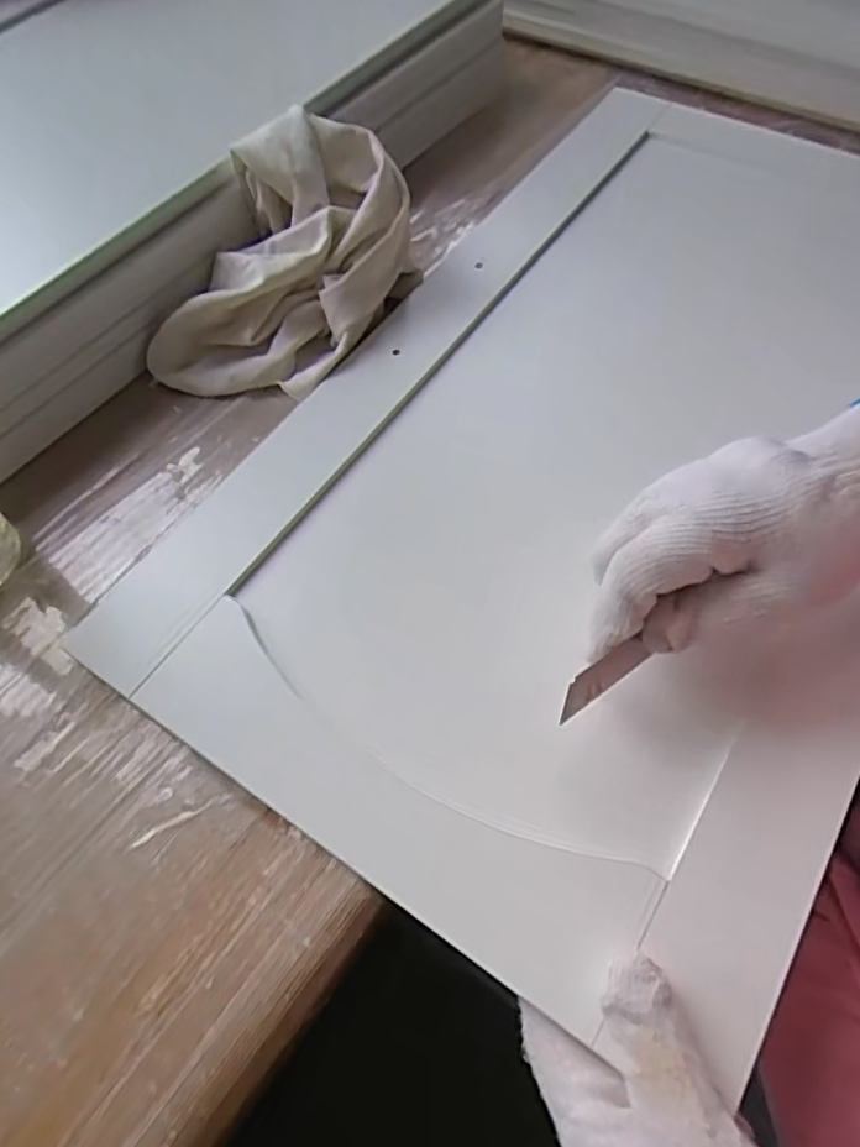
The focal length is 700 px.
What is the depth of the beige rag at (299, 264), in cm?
42.6
